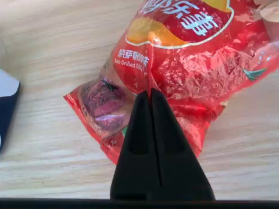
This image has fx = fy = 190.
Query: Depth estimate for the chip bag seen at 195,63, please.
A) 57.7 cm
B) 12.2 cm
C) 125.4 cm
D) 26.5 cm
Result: B
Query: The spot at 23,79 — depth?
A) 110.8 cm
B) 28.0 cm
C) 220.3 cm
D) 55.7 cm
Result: B
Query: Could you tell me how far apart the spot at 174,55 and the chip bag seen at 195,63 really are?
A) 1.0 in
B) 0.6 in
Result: B
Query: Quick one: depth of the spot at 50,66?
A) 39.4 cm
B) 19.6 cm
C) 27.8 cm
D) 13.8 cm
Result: C
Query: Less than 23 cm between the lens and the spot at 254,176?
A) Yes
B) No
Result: A
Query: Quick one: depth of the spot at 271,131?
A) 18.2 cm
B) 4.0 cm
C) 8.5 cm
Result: A
